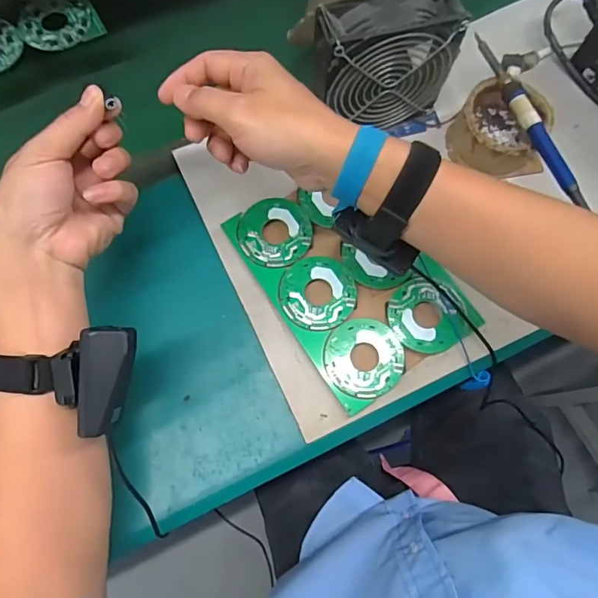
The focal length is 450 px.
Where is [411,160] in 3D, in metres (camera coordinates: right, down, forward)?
(0.074, -0.092, 0.303)

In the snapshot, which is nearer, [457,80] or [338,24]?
[338,24]

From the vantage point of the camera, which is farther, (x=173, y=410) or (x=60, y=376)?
(x=173, y=410)

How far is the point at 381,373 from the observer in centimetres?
39.5

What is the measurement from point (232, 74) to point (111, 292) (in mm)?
217

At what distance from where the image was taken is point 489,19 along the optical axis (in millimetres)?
525

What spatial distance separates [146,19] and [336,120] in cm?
35.8

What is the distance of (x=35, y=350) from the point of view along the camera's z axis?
301 millimetres

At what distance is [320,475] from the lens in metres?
0.591

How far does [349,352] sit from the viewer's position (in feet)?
1.312

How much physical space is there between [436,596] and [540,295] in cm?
21.9

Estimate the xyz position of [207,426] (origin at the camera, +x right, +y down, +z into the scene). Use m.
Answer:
(-0.080, 0.111, 0.394)

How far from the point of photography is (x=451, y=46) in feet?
1.291

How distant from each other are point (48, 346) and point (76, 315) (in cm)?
2.8

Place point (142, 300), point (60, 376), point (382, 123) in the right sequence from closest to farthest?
point (60, 376) → point (142, 300) → point (382, 123)

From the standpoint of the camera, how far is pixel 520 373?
1.286 meters

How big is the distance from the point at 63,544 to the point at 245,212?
0.298 m

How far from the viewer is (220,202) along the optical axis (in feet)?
1.465

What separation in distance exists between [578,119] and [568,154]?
0.125ft

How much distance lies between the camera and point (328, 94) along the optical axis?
1.328ft

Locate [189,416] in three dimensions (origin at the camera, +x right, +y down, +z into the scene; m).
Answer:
(-0.096, 0.103, 0.395)

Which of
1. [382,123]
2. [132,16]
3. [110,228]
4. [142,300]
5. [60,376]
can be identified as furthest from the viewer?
[132,16]

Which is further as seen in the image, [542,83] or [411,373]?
[542,83]
